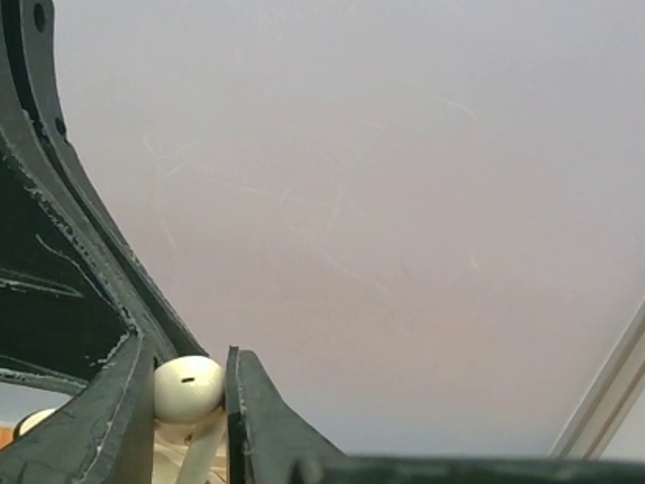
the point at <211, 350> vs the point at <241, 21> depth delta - 4 inches
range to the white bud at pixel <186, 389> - 5 inches
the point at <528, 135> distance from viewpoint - 25 inches
